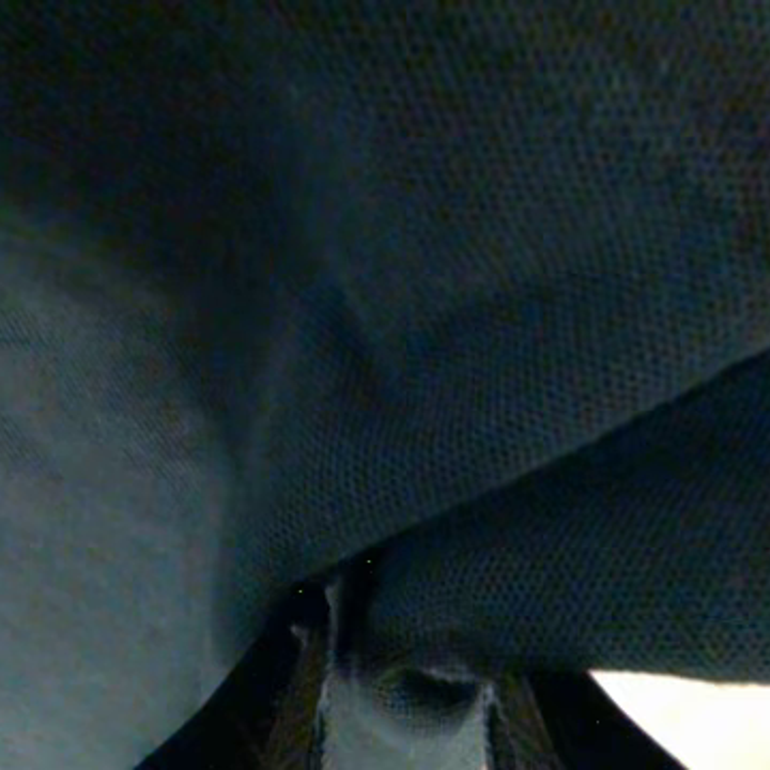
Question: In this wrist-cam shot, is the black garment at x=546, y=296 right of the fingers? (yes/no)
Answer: Yes.

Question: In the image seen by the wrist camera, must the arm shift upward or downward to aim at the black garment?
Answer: up

